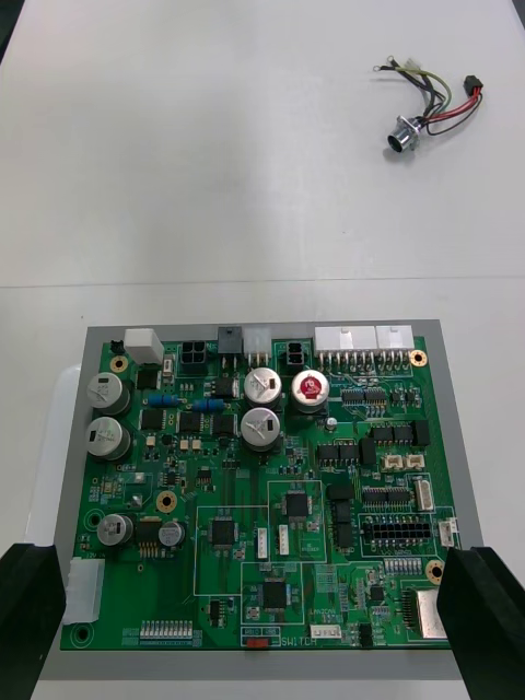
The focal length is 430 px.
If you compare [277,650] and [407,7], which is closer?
[277,650]

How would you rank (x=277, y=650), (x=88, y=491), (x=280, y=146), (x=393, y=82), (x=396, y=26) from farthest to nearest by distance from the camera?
(x=396, y=26)
(x=393, y=82)
(x=280, y=146)
(x=88, y=491)
(x=277, y=650)

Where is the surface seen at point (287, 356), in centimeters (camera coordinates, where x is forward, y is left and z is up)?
(21.4, -1.5, -0.2)

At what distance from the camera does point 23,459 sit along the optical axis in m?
0.34

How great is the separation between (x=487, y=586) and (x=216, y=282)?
1.185ft

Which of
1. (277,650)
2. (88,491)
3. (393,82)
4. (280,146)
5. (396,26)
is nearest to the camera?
(277,650)

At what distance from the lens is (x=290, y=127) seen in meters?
0.51

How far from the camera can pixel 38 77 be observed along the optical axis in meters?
0.57

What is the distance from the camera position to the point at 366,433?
0.21 meters

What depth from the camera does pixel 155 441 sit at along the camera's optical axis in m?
0.21

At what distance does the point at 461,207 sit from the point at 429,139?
107mm

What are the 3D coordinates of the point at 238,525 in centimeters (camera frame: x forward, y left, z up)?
(19.5, 0.8, -8.0)

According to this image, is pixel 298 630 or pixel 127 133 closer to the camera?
pixel 298 630

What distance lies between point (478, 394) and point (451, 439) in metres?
0.18

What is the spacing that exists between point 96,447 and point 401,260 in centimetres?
33.9

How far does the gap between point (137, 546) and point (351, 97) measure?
1.827ft

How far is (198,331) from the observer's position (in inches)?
9.08

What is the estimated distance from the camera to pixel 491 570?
8.7 cm

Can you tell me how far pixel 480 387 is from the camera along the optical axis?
36.3cm

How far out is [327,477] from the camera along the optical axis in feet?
0.66

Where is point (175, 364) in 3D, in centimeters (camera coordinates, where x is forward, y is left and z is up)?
(22.7, 4.3, -0.7)

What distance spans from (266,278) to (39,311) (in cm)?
21.8

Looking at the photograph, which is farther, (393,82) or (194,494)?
(393,82)
